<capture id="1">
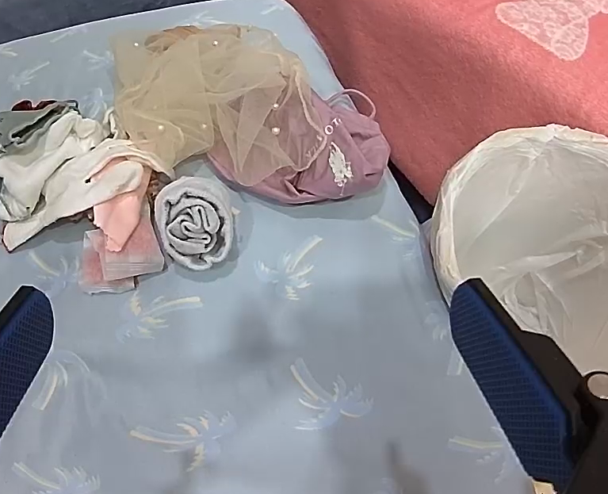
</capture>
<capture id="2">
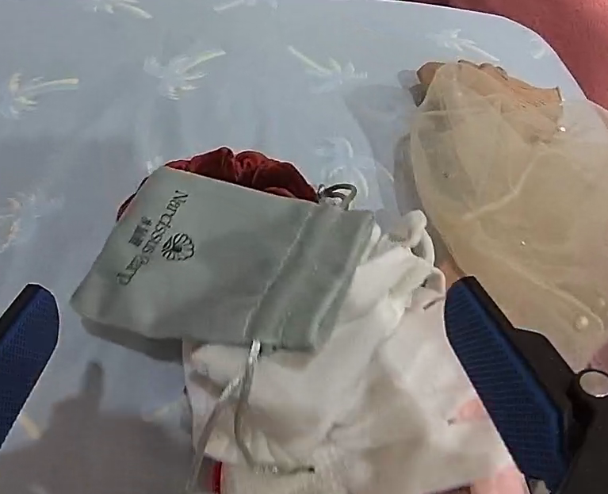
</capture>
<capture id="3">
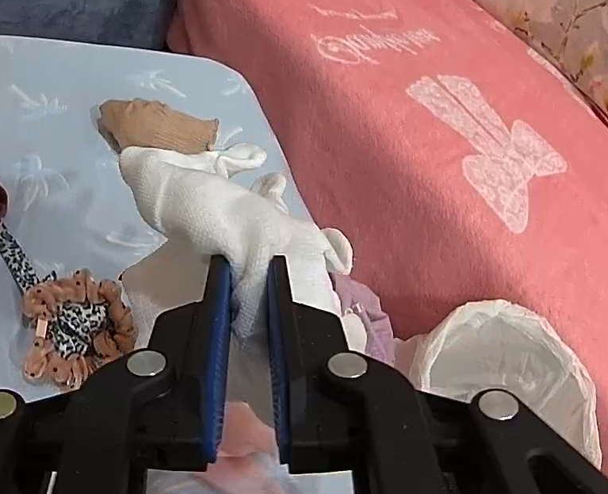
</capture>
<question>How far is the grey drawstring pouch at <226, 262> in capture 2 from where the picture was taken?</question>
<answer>About 16.9 cm.</answer>
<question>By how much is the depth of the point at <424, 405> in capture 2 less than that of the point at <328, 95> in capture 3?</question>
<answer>35.5 cm.</answer>
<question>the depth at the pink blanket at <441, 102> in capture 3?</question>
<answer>About 56.7 cm.</answer>
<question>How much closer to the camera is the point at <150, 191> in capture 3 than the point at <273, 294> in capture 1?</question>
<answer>19.0 cm.</answer>
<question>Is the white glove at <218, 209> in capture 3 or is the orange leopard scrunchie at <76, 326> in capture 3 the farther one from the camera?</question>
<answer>The orange leopard scrunchie.</answer>
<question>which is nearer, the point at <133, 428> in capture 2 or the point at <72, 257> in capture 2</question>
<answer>The point at <133, 428> in capture 2.</answer>
